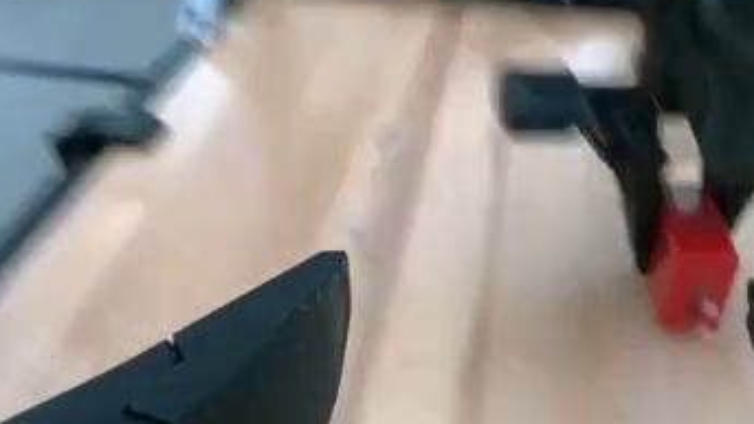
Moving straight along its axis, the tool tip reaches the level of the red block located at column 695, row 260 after 6.9 inches.
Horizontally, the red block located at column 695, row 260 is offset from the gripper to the right.
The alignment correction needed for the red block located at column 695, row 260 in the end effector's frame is 3.3 inches right and 3.7 inches down.
